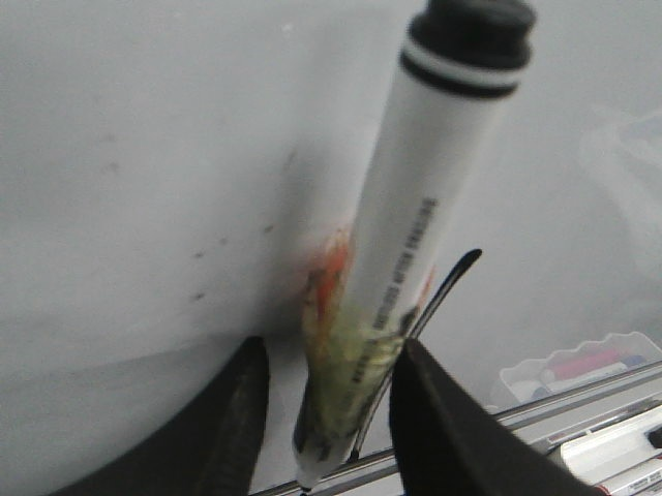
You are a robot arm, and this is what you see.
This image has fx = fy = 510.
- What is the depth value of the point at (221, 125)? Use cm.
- 7.7 cm.
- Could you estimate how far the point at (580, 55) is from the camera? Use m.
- 0.098 m.
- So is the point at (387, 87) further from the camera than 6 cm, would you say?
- Yes.
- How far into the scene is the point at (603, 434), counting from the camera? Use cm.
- 42.9 cm.
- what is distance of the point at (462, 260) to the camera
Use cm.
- 13.4 cm.
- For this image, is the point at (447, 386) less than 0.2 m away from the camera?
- Yes.
